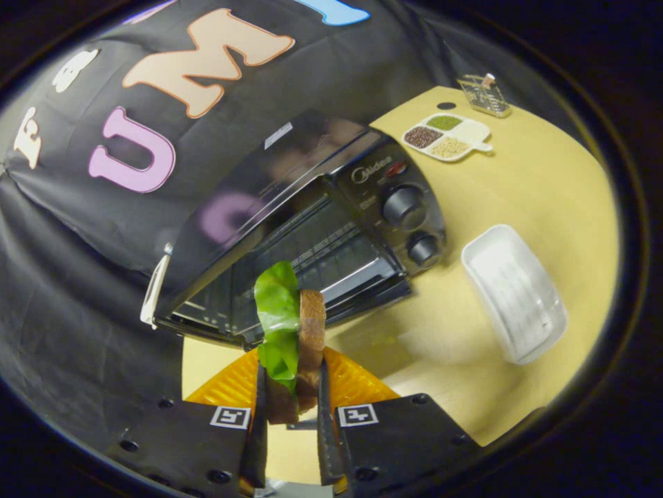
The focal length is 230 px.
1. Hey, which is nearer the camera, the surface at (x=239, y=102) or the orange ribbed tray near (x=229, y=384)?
orange ribbed tray near (x=229, y=384)
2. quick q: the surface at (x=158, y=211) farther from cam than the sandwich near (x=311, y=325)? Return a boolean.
true
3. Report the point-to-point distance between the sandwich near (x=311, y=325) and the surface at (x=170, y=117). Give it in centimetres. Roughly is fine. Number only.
64
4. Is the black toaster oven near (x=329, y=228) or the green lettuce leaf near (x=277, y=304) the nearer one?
green lettuce leaf
